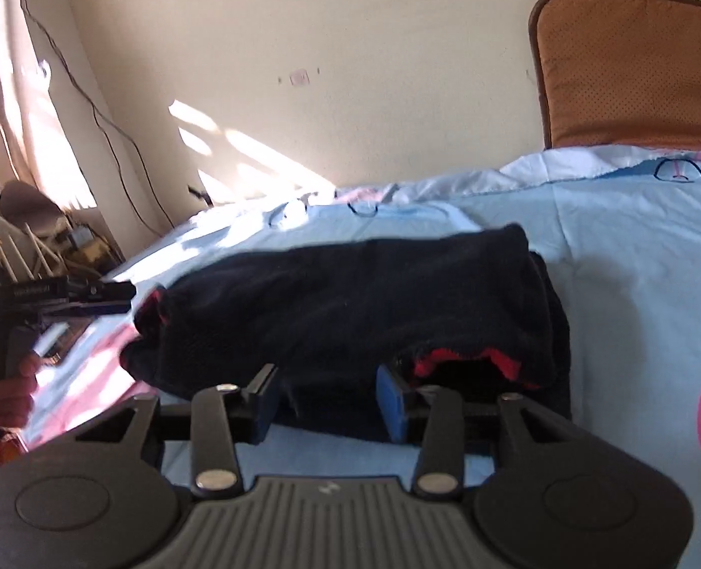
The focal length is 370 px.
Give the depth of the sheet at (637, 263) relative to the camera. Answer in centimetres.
23.5 centimetres
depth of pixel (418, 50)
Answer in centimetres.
45.2 centimetres
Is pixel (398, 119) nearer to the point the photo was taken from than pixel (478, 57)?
no
